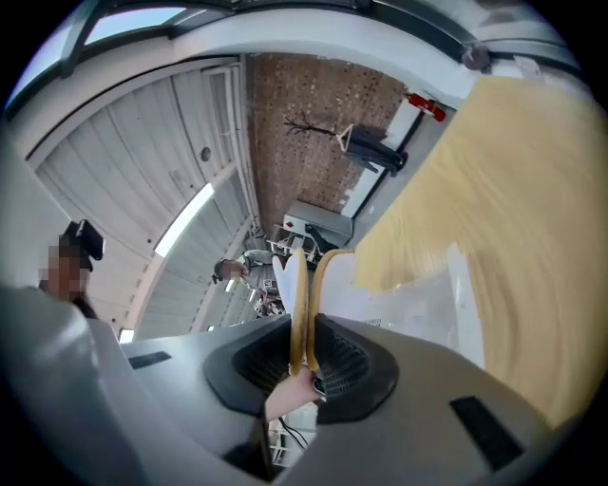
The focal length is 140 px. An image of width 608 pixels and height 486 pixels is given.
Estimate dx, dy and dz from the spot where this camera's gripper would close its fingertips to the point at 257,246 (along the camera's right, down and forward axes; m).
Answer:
(-1.686, 0.016, 4.836)

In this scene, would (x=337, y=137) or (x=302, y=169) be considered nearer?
(x=337, y=137)

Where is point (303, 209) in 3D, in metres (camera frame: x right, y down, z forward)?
(-0.046, -0.767, 3.076)

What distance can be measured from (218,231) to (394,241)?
134.98 inches

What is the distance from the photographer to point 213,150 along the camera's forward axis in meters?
1.92

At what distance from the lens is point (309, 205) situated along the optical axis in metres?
3.17

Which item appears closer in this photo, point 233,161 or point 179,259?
point 179,259

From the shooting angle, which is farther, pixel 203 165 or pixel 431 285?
pixel 203 165

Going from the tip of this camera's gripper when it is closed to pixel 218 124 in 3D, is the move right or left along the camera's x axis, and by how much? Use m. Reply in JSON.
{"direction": "left", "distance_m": 1.426}

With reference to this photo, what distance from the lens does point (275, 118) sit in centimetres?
180.9

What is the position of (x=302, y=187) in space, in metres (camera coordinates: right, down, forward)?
(-0.065, -1.203, 2.903)

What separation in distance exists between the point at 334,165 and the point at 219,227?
8.948 ft

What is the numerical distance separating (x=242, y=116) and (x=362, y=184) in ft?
7.77

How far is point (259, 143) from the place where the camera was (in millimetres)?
2266

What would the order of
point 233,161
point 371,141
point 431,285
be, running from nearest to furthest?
1. point 431,285
2. point 371,141
3. point 233,161

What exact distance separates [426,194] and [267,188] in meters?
3.39

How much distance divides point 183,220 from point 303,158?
2.14m

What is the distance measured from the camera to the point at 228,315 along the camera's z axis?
4.34 metres

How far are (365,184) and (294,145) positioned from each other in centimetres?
142.6

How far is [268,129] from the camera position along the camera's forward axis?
2.00 metres

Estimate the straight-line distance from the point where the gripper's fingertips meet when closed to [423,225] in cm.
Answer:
25.3

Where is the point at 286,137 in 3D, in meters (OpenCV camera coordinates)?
(-0.322, -1.800, 2.065)

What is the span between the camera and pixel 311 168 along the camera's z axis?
2.48m

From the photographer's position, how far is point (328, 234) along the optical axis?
3062 millimetres

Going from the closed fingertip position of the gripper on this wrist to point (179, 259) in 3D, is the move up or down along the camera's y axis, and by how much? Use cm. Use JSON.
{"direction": "down", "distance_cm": 20.7}

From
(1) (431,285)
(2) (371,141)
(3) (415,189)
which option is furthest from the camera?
(2) (371,141)

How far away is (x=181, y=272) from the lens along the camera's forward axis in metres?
2.10
